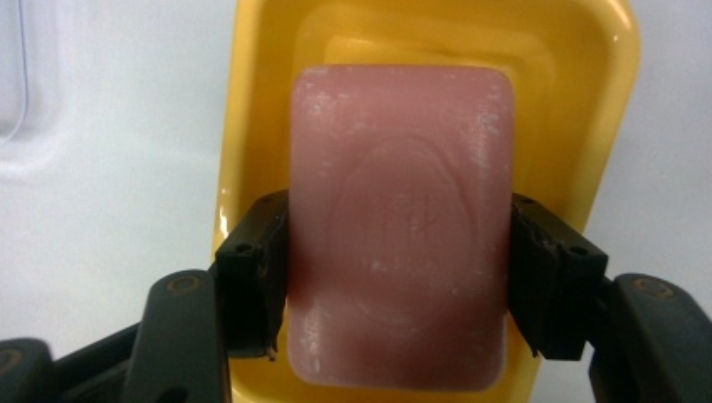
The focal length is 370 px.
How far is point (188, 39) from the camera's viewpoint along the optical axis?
0.406 feet

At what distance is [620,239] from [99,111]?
190mm

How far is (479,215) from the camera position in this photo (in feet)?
0.236

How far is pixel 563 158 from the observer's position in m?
0.094

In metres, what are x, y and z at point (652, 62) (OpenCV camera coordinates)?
(0.091, -0.043, 0.112)

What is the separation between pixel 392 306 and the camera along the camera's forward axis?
2.91 inches

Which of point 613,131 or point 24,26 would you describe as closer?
point 613,131

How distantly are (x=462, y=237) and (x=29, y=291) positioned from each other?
0.590ft

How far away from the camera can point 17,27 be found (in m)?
0.128

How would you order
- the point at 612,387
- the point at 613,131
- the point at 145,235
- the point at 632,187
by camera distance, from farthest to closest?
the point at 145,235, the point at 632,187, the point at 613,131, the point at 612,387

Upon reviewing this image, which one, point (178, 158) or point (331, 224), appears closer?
point (331, 224)

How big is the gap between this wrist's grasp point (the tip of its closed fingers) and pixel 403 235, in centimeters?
4.0

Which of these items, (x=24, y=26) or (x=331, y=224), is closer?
(x=331, y=224)

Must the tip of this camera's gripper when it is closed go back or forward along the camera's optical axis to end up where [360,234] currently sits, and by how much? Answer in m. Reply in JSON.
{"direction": "back", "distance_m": 0.040}

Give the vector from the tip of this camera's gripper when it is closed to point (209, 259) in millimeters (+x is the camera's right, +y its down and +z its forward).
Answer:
(-65, 16, 28)

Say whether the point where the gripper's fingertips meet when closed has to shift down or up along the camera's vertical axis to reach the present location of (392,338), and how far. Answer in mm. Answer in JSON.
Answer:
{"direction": "down", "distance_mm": 22}

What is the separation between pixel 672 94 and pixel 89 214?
0.683 feet

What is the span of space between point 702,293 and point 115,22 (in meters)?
0.223

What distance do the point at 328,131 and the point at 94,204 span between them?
119 millimetres

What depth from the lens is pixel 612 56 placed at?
0.264 feet

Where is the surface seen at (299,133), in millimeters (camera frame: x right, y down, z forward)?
(-11, -14, 73)

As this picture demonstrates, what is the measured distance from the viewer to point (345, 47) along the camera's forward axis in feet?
0.361

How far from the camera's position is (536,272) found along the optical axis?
71mm

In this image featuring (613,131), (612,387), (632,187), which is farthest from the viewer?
(632,187)

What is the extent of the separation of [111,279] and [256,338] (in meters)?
0.113

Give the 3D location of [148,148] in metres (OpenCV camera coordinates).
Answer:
(-0.076, -0.019, 0.134)

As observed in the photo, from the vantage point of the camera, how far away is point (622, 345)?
5.7cm
